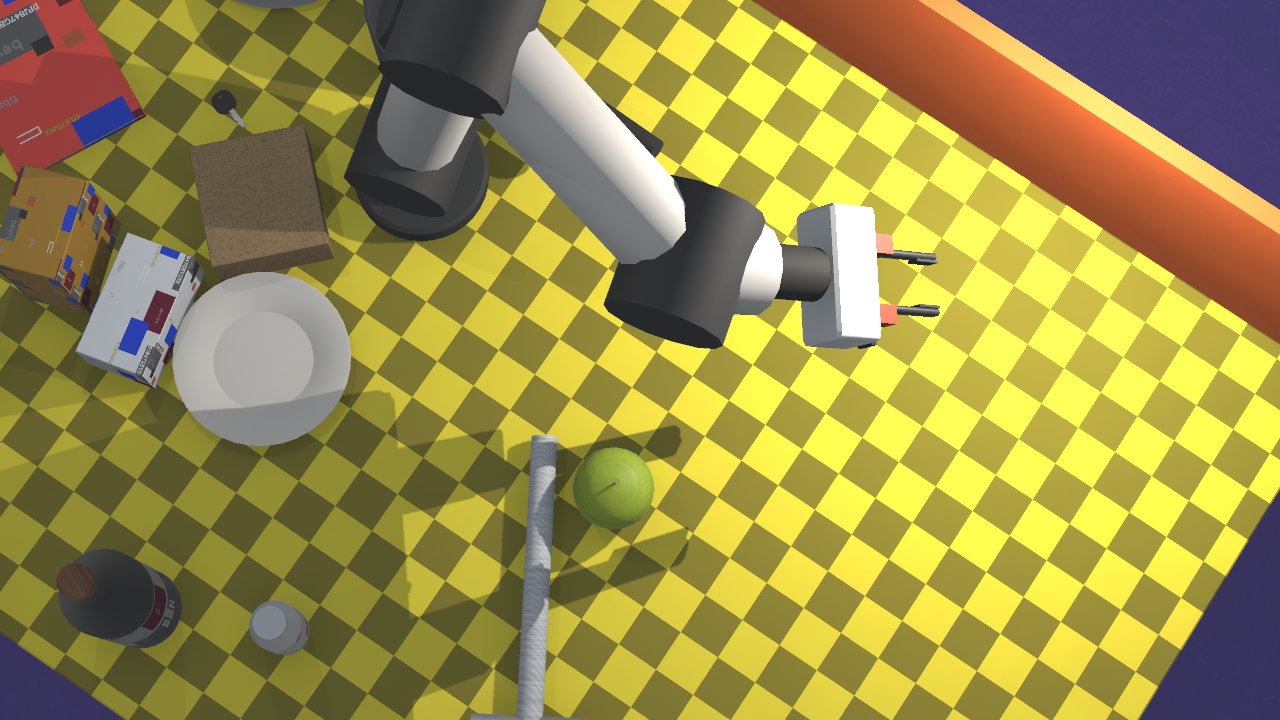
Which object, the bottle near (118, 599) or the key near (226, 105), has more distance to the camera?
the key
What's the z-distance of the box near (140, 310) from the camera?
2.04 m
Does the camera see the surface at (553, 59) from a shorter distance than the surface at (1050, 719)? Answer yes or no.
yes
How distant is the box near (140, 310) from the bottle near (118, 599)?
0.32 m
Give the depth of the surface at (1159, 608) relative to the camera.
2.10 m
